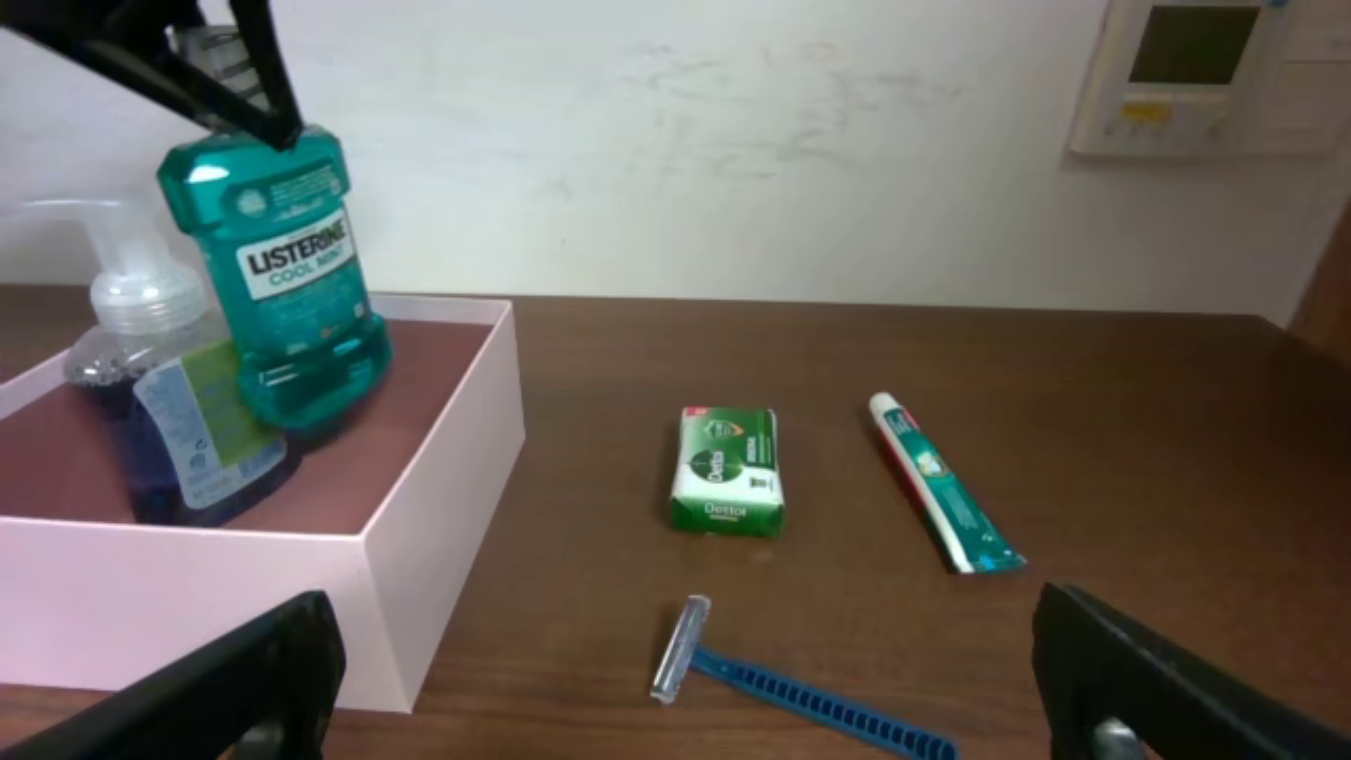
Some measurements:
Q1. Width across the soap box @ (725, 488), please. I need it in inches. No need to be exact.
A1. Looks like 2 inches.

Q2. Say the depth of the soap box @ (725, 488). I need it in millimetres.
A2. Maybe 346 millimetres.

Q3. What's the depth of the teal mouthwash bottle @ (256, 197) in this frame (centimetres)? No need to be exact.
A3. Roughly 28 centimetres from the viewpoint.

